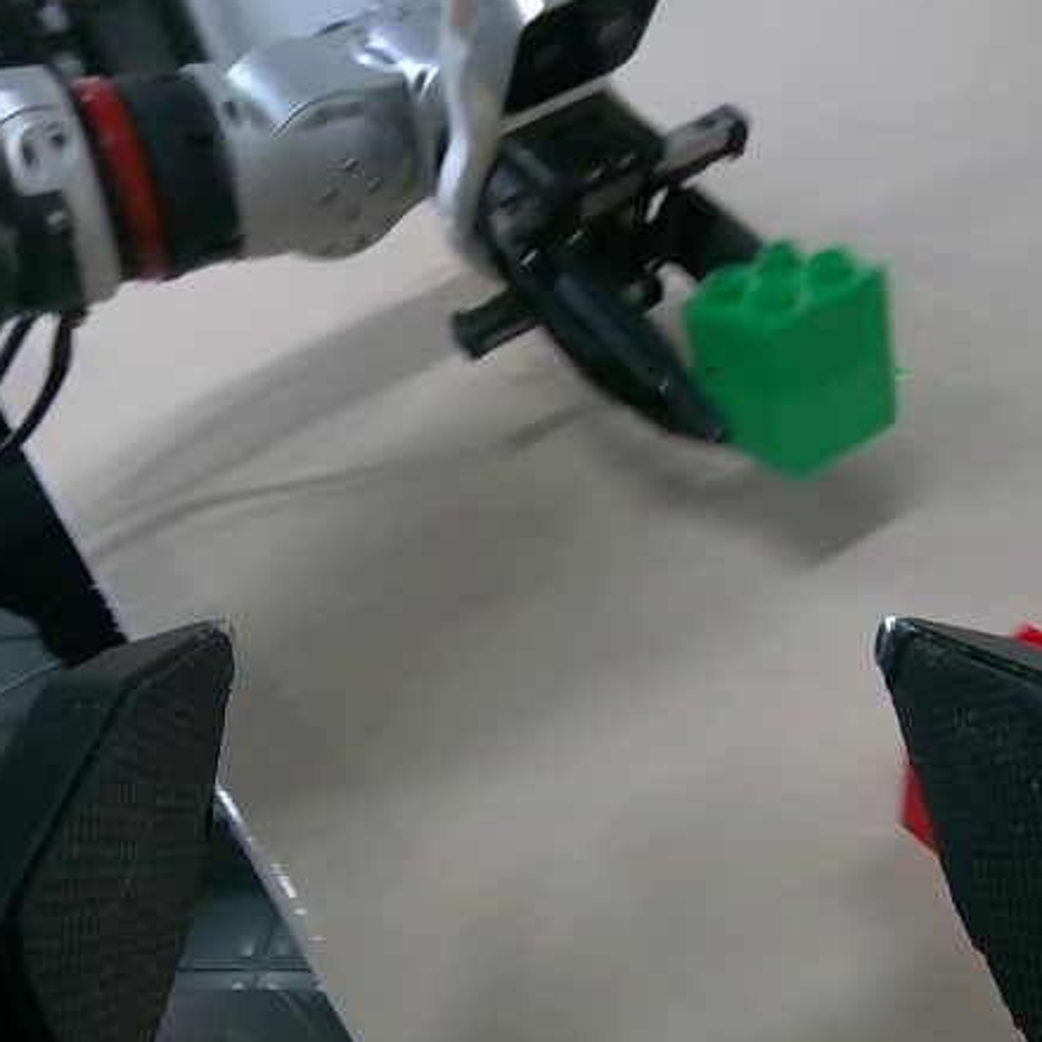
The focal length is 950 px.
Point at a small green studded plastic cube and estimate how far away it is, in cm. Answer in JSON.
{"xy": [787, 325], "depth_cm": 20.2}
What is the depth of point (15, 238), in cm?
24.9
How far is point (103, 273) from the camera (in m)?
0.272
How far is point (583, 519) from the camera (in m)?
0.266
